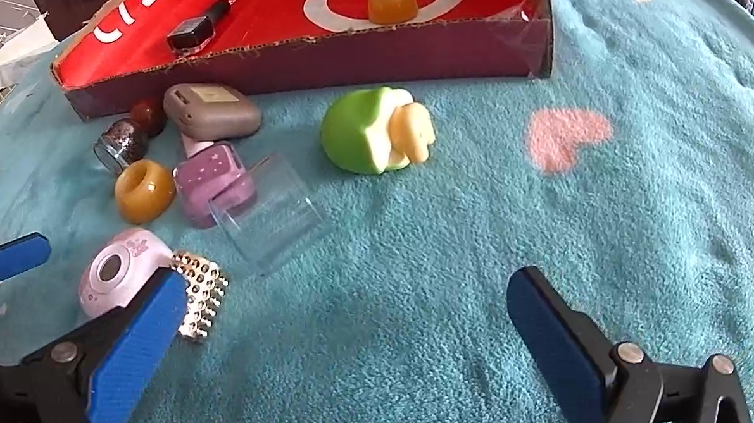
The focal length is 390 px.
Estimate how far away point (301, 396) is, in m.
0.11
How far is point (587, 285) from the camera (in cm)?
11.4
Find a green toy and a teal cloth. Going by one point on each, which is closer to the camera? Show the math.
Green toy: pixel (370, 129), depth ≈ 15.5 cm
Teal cloth: pixel (363, 392), depth ≈ 11.0 cm
Comparison: 11.0 < 15.5
Answer: teal cloth
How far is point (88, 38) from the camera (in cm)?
28.3
